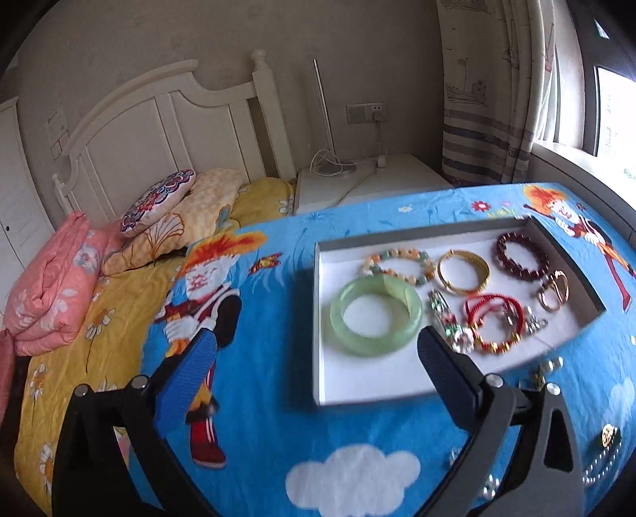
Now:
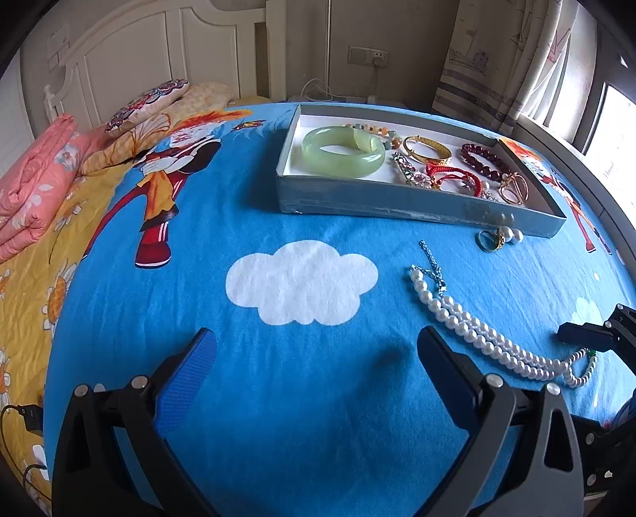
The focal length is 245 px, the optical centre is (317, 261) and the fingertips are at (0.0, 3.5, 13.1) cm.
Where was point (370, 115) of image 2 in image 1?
[395, 236]
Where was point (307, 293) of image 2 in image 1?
[358, 493]
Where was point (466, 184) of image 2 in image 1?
[508, 315]
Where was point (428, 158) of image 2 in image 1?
[466, 290]
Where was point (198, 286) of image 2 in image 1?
[261, 490]
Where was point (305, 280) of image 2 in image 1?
[355, 483]
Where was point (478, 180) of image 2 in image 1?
[520, 307]
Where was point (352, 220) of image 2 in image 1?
[395, 412]
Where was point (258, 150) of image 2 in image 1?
[283, 315]
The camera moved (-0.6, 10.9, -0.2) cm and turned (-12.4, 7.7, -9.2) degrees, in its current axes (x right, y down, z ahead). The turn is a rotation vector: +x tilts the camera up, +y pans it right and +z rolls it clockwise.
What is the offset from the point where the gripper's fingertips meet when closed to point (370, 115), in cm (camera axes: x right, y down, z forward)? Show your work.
Same point in image 1: (395, 236)
Lens distortion: too large to triangulate
Estimated depth ≈ 25.7 cm
Right of the camera ≈ 6.5 cm
Down from the camera ≈ -18.0 cm
From the fingertips = (right, down, depth) − fingertips = (6.5, -18.0, 25.7) − (0.0, 3.5, 13.1) = (6.5, -21.5, 12.6) cm
Between the fingers? no
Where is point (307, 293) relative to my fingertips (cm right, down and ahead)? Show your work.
Same point in image 1: (358, 493)
Lens distortion: too large to triangulate
Estimated depth ≈ 13.6 cm
Right of the camera = (x − centre x) × depth ÷ focal length = (307 − 317) × 13.6 ÷ 245 = -0.6 cm
Down from the camera = (y − centre y) × depth ÷ focal length = (293 − 261) × 13.6 ÷ 245 = 1.8 cm
From the fingertips = (right, down, depth) − fingertips = (-0.6, 1.8, 13.6) − (0.0, 3.5, 13.1) = (-0.6, -1.7, 0.5) cm
Between the fingers? maybe
